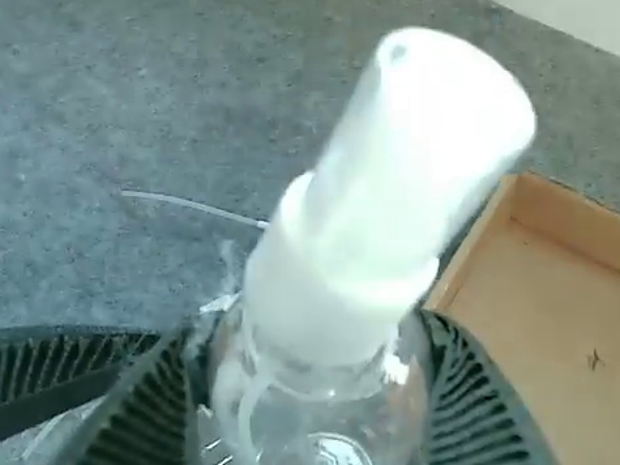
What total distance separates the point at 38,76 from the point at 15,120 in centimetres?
4.2

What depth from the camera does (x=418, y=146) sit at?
77 millimetres

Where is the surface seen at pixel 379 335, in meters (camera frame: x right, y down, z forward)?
(0.011, 0.017, 0.097)

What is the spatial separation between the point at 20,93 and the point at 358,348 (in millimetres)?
406

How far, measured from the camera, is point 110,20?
1.502 feet

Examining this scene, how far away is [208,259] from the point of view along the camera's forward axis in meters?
0.35

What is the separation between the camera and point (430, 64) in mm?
77

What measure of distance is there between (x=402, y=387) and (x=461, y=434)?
0.01 m

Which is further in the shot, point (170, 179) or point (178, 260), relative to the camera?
point (170, 179)

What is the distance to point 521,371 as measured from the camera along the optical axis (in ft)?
0.99

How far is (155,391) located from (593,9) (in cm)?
41.2

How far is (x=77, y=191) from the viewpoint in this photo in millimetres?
378

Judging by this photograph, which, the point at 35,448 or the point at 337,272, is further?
the point at 35,448

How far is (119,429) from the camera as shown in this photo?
90 mm

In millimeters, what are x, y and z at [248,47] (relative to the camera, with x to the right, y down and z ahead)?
(-45, -136, 433)

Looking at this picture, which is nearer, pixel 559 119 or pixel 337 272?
pixel 337 272

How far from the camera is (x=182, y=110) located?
0.41 m

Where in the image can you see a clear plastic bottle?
[311,453]
